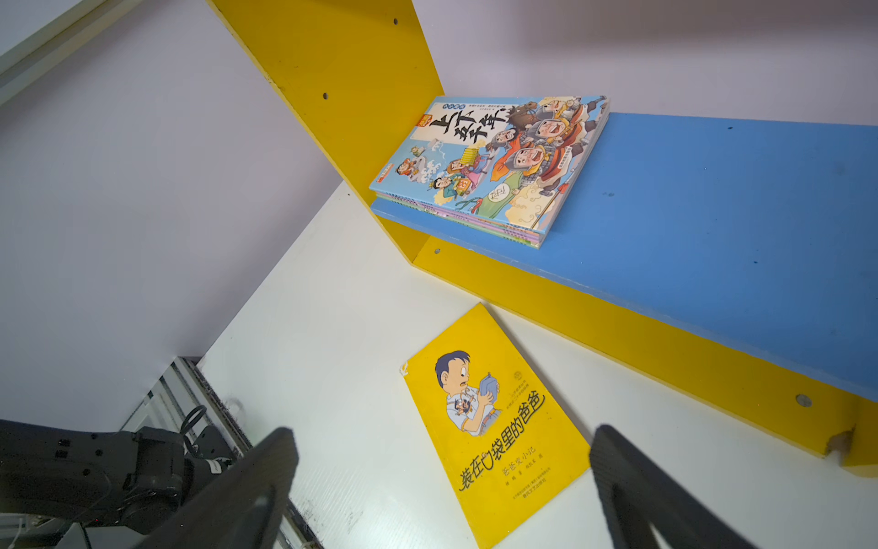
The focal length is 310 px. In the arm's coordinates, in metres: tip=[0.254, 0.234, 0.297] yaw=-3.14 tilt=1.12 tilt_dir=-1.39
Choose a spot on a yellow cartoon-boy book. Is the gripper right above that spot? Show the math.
Yellow cartoon-boy book: pixel (494, 428)
Where the gripper would land: (537, 490)
Gap right in the picture ≈ -0.038 m
Gap up in the picture ≈ 0.055 m
Picture right, in the arm's axes = (cos(yaw), sin(yaw)) = (cos(-3.14), sin(-3.14)) = (-1.000, -0.002)
Picture up, in the arm's axes = (-sin(yaw), cos(yaw)) = (0.002, -1.000)
Move = gap right × picture right + gap up × picture up = -0.038 × (-1.000, -0.002) + 0.055 × (0.002, -1.000) = (0.038, -0.055) m
Target = tip + move = (0.254, 0.234) + (0.038, -0.055) = (0.292, 0.179) m
Length of the move = √(0.038² + (-0.055)²) = 0.067 m
Lined up (within 0.02 m)? 0.067 ≥ 0.02, so no
